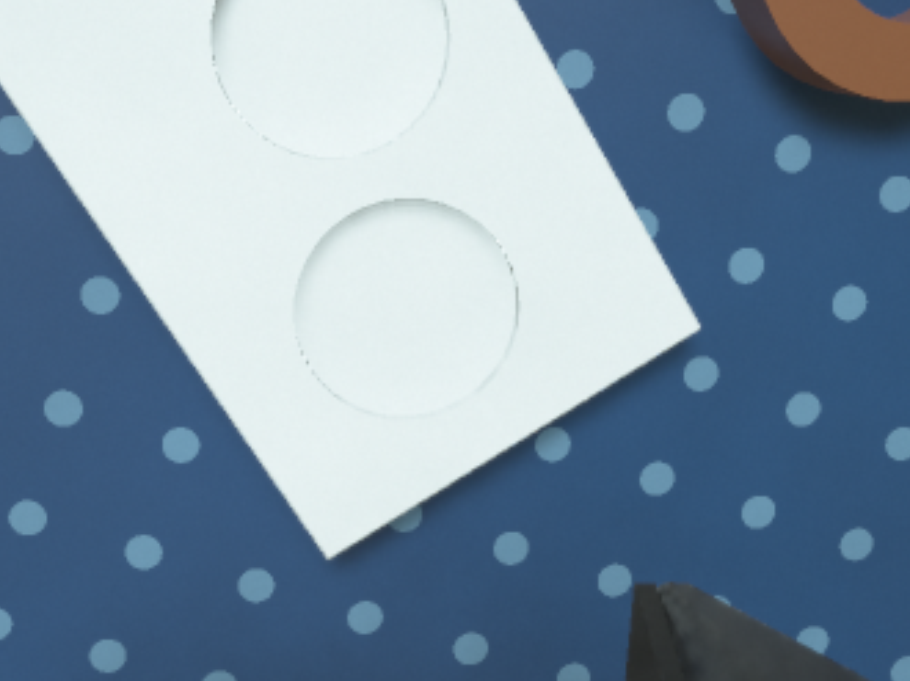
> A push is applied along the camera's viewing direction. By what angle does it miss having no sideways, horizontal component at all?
15°.
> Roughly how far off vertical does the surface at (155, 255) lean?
90°.
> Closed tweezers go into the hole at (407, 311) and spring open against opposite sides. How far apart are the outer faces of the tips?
4 cm.
